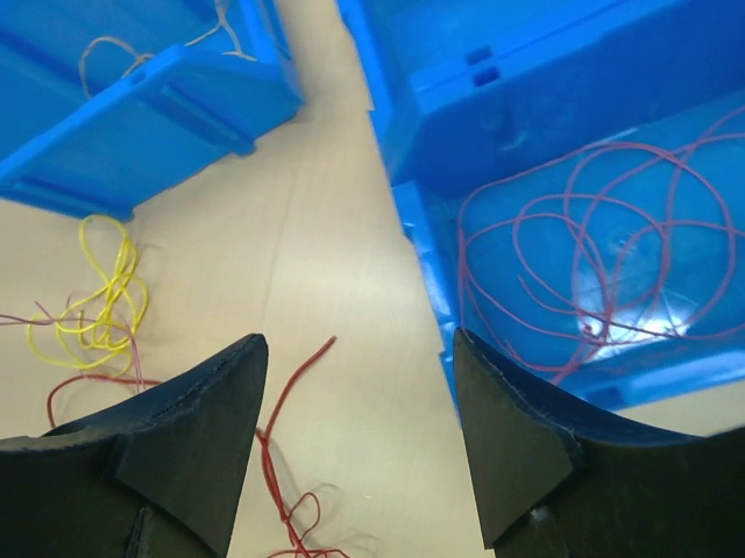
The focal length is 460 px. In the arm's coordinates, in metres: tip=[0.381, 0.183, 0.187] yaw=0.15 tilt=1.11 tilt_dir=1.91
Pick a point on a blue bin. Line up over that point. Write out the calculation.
Blue bin: at (82, 156)
Spot straight below the gripper: (457, 357)
Error right in the image ≈ -0.235 m
Error up in the image ≈ 0.140 m
Image right, in the arm's axes = (cos(yaw), sin(yaw)) = (cos(0.15), sin(0.15)) = (0.989, 0.149)
Image up, in the arm's axes = (-sin(yaw), cos(yaw)) = (-0.149, 0.989)
Move = error right × image right + error up × image up = -0.235 × (0.989, 0.149) + 0.140 × (-0.149, 0.989) = (-0.253, 0.103) m
Goal = tip + move = (0.381, 0.183) + (-0.253, 0.103) = (0.128, 0.286) m
Length of the move = √((-0.253)² + 0.103²) = 0.273 m
Lined up already (within 0.02 m)? 0.273 ≥ 0.02, so no
